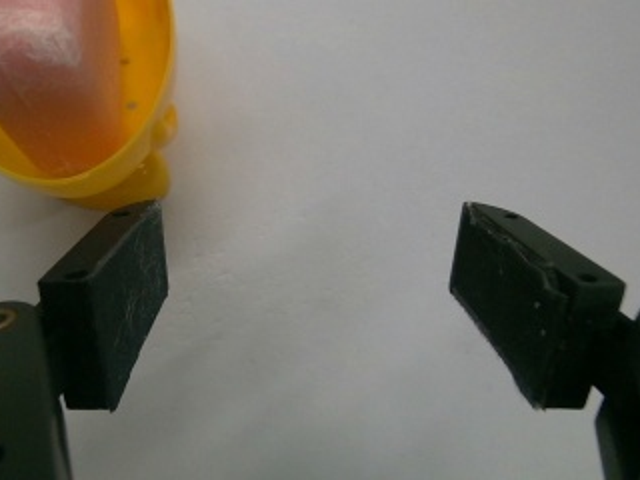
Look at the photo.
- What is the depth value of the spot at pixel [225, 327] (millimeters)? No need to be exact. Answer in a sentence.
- The depth is 152 mm.
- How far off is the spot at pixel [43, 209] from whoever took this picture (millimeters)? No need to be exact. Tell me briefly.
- 155 mm from the camera.
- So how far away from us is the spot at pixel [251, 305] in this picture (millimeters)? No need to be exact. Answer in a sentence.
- It's 157 mm away.
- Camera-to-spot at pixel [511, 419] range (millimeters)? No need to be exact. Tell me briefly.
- Looks like 163 mm.
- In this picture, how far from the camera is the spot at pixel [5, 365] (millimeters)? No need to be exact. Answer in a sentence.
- It's 59 mm away.
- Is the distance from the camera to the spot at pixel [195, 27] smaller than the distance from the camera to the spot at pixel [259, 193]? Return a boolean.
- False
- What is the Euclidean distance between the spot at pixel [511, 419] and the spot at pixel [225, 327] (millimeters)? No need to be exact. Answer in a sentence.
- It comes to 108 mm.
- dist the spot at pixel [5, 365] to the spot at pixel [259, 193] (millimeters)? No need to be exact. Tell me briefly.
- 129 mm or so.
